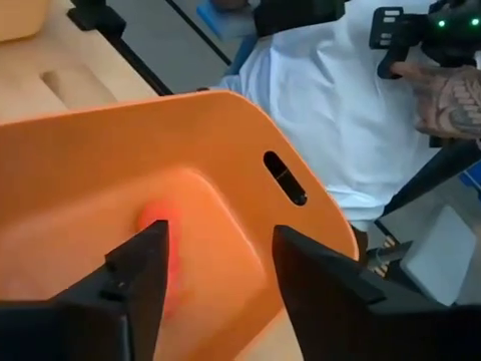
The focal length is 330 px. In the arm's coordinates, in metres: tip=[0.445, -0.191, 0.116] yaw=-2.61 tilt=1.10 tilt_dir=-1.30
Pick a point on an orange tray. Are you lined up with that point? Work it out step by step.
Orange tray: pixel (46, 184)
Where the gripper would land if lowered straight down: (128, 328)
Error right in the picture ≈ -0.066 m
Error up in the picture ≈ 0.060 m
Picture right, in the arm's axes = (cos(yaw), sin(yaw)) = (cos(-2.61), sin(-2.61)) = (-0.862, -0.507)
Picture up, in the arm's axes = (-sin(yaw), cos(yaw)) = (0.507, -0.862)
Move = error right × picture right + error up × picture up = -0.066 × (-0.862, -0.507) + 0.060 × (0.507, -0.862) = (0.087, -0.018) m
Target = tip + move = (0.445, -0.191) + (0.087, -0.018) = (0.532, -0.209) m
Distance to move = √(0.087² + (-0.018)²) = 0.089 m
Lined up (within 0.02 m)? 0.089 ≥ 0.02, so no
